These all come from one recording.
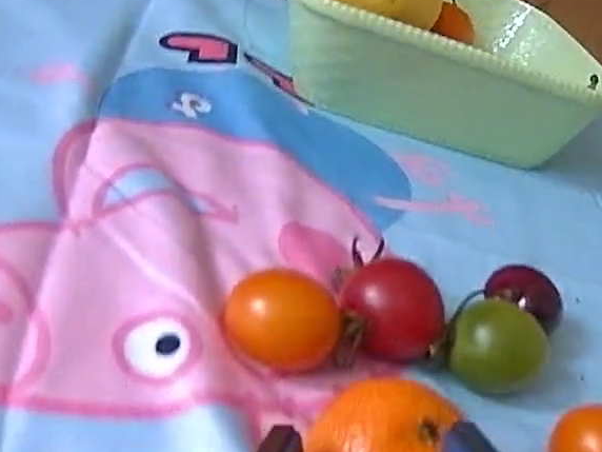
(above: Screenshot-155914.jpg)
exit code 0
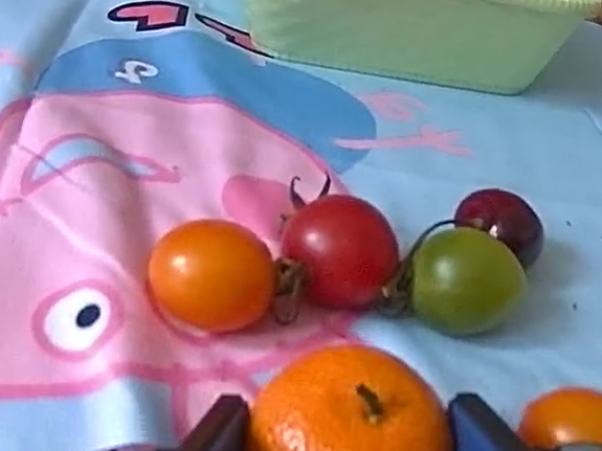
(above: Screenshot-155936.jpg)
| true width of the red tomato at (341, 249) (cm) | 2.7 |
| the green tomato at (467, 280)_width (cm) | 3.2 |
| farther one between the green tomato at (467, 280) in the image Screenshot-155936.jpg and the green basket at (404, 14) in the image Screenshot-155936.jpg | green basket |
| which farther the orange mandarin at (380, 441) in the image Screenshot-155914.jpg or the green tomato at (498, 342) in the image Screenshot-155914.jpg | green tomato |
